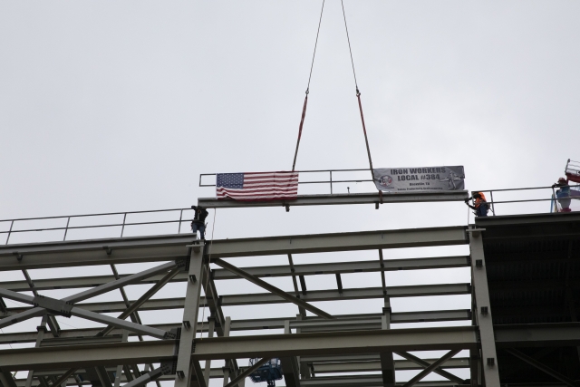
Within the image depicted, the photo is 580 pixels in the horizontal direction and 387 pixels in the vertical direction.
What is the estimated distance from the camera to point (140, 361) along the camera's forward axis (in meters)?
22.5

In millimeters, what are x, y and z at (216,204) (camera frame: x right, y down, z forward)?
(-2753, 405, 26094)

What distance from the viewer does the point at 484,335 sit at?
21.3 metres

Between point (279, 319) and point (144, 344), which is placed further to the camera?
point (279, 319)

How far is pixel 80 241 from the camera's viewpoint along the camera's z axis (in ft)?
84.4

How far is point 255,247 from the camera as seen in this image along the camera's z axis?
24.4 metres

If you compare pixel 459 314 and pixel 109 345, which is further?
pixel 459 314

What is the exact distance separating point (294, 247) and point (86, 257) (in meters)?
7.80

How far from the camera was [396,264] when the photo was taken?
88.0ft

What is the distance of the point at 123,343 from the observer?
2245 cm

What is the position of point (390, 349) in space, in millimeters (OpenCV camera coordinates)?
(3091, 4811, 21609)

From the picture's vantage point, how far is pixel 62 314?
24641 mm

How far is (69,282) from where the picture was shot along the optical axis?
2923 cm

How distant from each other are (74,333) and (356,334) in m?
14.4

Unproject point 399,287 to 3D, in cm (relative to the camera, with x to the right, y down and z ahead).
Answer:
(430, 371, 2755)

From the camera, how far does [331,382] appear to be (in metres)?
24.5

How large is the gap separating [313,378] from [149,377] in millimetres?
5972

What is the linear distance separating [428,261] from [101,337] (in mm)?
12549

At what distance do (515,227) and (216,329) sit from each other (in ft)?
40.3

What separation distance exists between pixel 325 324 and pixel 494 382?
5.70 meters

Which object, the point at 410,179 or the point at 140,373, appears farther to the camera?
the point at 140,373
